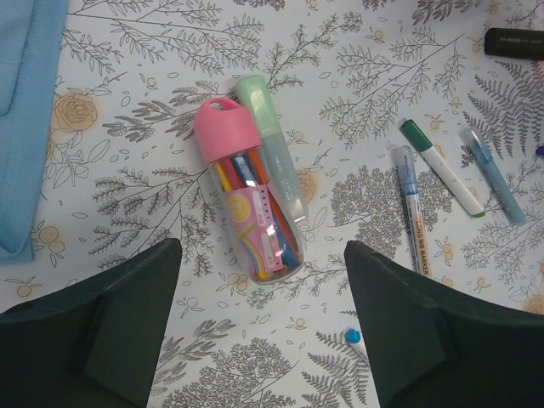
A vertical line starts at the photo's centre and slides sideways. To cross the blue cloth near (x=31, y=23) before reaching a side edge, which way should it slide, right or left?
Left.

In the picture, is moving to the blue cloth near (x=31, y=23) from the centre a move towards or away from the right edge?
Away from.

